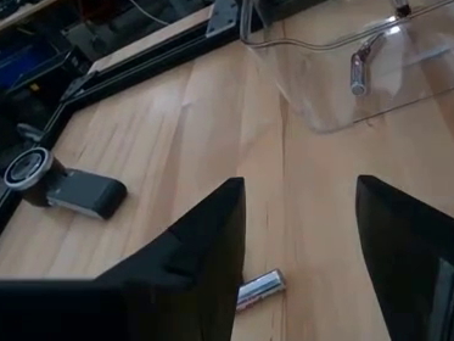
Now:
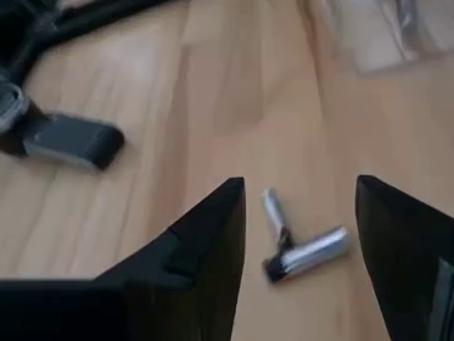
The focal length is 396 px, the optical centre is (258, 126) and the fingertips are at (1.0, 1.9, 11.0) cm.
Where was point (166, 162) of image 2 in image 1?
[157, 212]
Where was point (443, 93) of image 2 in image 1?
[379, 148]
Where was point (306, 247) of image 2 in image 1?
[249, 285]
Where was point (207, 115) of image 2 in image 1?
[193, 169]
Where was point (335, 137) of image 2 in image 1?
[289, 188]
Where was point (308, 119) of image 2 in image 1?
[271, 173]
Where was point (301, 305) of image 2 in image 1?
[247, 333]
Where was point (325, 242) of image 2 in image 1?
[264, 281]
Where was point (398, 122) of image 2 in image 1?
[340, 175]
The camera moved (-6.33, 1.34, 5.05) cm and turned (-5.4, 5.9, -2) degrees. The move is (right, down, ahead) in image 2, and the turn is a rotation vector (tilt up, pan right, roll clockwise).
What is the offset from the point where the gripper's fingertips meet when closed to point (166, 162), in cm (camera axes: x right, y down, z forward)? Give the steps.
Same point in image 1: (157, 212)
Lens distortion: small
Corrected for the turn = (157, 212) rotated by (5.4, -5.9, 2) degrees = (112, 171)
Disparity in x = 112 − 166 = -54 px
Pixels from centre = 112 − 258 = -146 px
Depth = (focal length × move right − pixels from centre × move ahead) / disparity = (396 × (-6.33) − (-146) × 5.05) / (-54) = (-2506.68 − (-737.3)) / (-54) = -1769.38 / (-54) = 32.8 cm
Right of the camera = (x − centre x) × depth / focal length = (166 − 258) × 32.8 / 396 = -7.6 cm
Down from the camera = (y − centre y) × depth / focal length = (162 − 126) × 32.8 / 396 = 3.0 cm
Offset = (right, down, depth) − fingertips = (-7.6, 3.0, 32.8) − (1.0, 1.9, 11.0) = (-8.6, 1.1, 21.8) cm
Is that point where the fingertips would close? no
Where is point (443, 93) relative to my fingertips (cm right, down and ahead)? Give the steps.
Same point in image 1: (379, 148)
Lens distortion: small
Corrected for the turn = (379, 148) rotated by (5.4, -5.9, 2) degrees = (335, 114)
Disparity in x = 335 − 443 = -108 px
Pixels from centre = 335 − 258 = 77 px
Depth = (focal length × move right − pixels from centre × move ahead) / disparity = (396 × (-6.33) − 77 × 5.05) / (-108) = (-2506.68 − 388.85) / (-108) = -2895.53 / (-108) = 26.8 cm
Right of the camera = (x − centre x) × depth / focal length = (443 − 258) × 26.8 / 396 = 12.5 cm
Down from the camera = (y − centre y) × depth / focal length = (93 − 126) × 26.8 / 396 = -2.2 cm
Offset = (right, down, depth) − fingertips = (12.5, -2.2, 26.8) − (1.0, 1.9, 11.0) = (11.5, -4.1, 15.8) cm
Is that point where the fingertips would close? no
